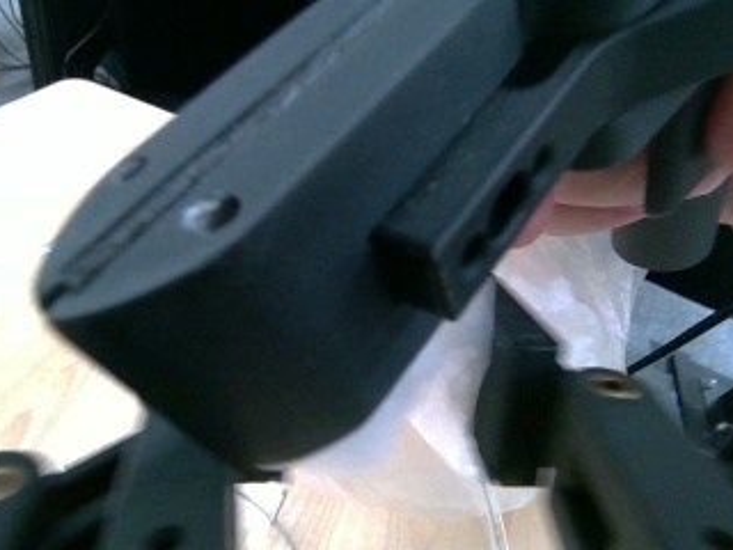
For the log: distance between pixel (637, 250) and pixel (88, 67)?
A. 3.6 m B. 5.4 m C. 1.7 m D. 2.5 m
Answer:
C. 1.7 m
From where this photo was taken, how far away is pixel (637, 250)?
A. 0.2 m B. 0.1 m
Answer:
B. 0.1 m
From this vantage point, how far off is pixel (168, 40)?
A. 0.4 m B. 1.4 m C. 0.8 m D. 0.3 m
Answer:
B. 1.4 m
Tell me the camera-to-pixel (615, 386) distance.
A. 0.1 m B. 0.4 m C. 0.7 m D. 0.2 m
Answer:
A. 0.1 m
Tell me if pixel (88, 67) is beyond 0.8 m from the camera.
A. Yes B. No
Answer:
A. Yes
